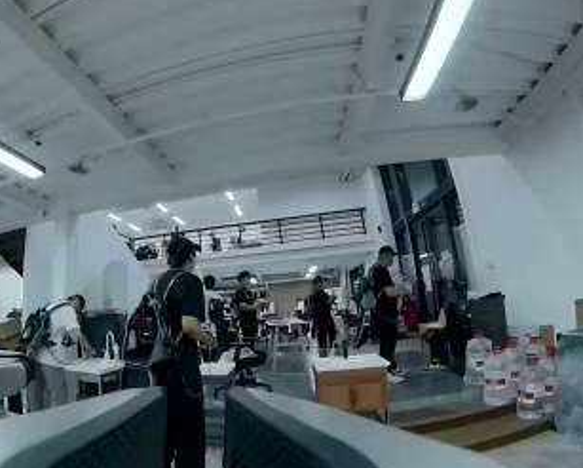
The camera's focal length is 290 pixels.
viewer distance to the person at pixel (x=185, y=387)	4.5 ft
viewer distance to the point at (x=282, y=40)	5.8 ft
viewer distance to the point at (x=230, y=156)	10.1 ft
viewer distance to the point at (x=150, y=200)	10.4 ft
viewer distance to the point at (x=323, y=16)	5.4 ft
